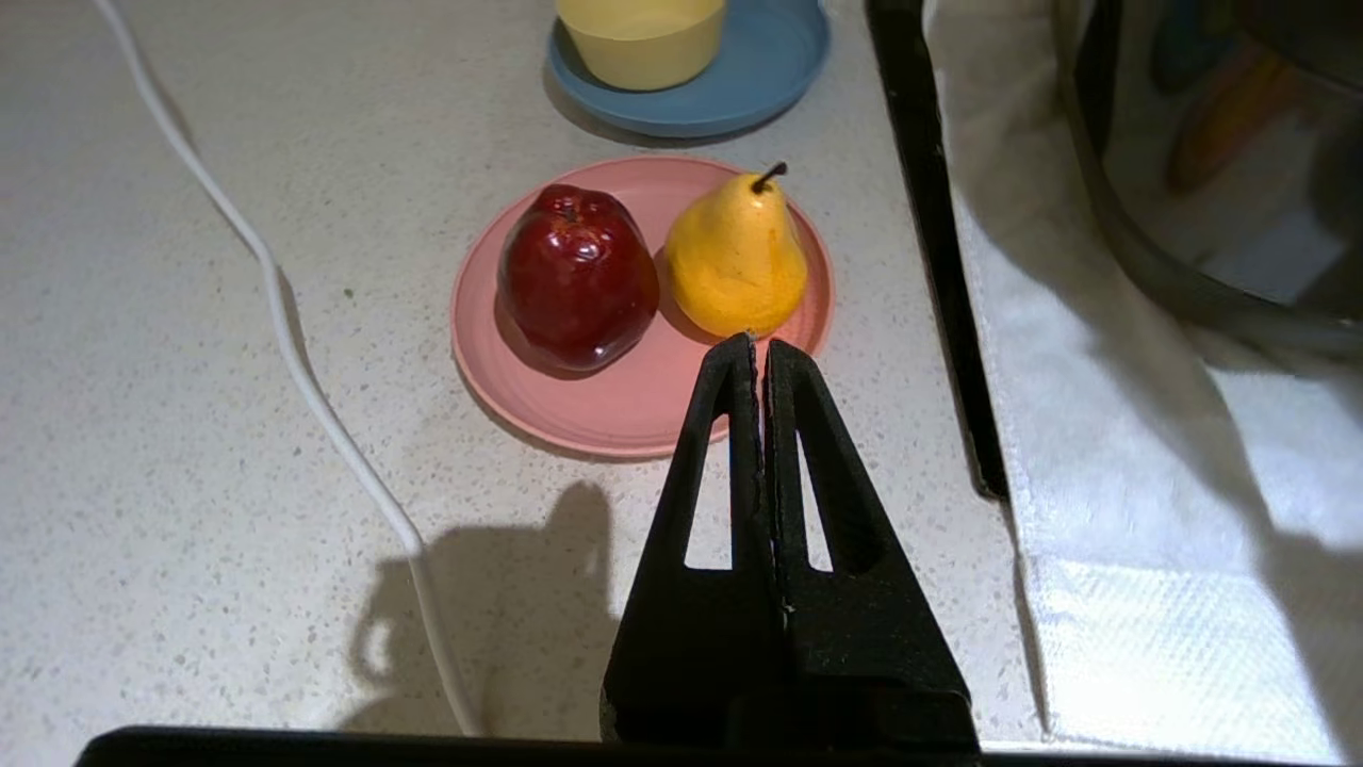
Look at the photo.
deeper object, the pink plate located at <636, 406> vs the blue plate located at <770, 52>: The blue plate
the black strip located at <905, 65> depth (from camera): 46.8 cm
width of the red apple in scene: 7.6 cm
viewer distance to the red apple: 29.8 cm
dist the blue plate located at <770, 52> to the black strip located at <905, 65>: 9.3 cm
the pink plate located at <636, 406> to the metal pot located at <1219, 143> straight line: 26.5 cm
